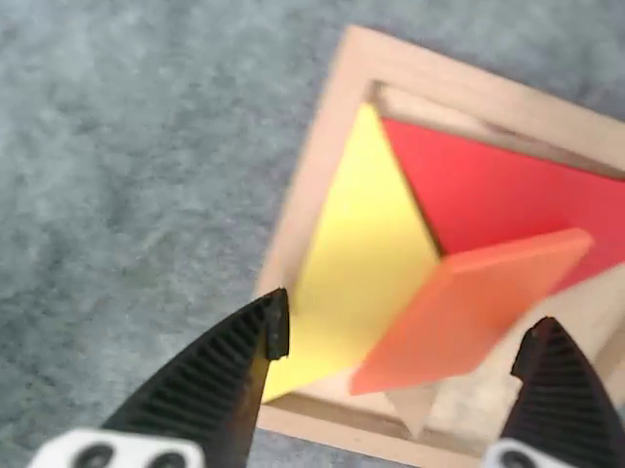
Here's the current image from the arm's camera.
- sensor-to-surface at (486,43) distance: 0.114m
- distance the square wooden tray near (322,156) to the yellow triangle near (366,234): 0.026m
- depth reading for the red triangle near (488,190): 0.120m
- nearest to cam (the surface at (92,344)|the yellow triangle near (366,234)): The yellow triangle near (366,234)
